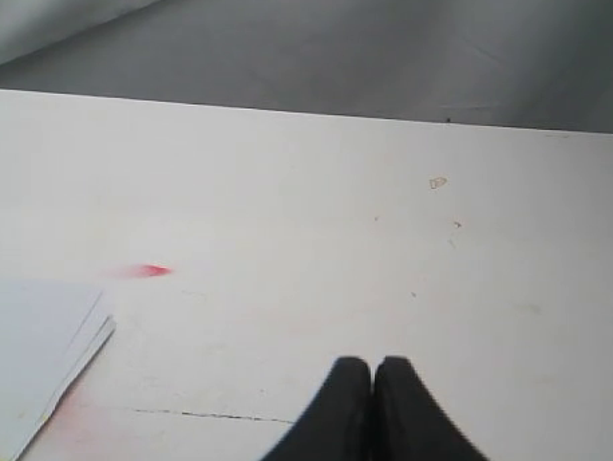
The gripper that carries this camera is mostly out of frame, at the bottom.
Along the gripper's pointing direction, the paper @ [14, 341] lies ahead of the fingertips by 23.6 cm.
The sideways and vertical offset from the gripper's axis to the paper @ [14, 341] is 19.6 cm to the left and 10.3 cm down.
